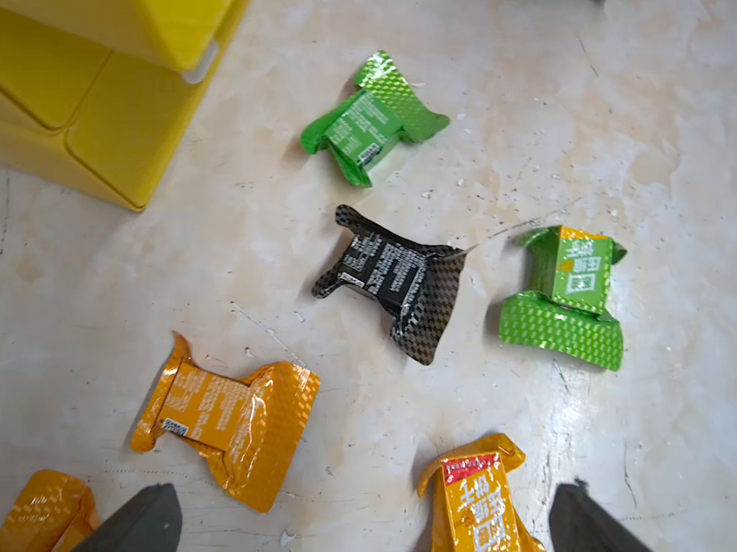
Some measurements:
1. What would it take, sideways and vertically, for the arm to point at the boxier green packet at 383,117?
right 19 millimetres, then up 60 millimetres
2. lateral delta fingertips to the orange cookie packet at 242,420
left 57 millimetres
3. Robot, how far forward along the approach axis is the orange cookie packet at 242,420 from your fingertips?
~94 millimetres
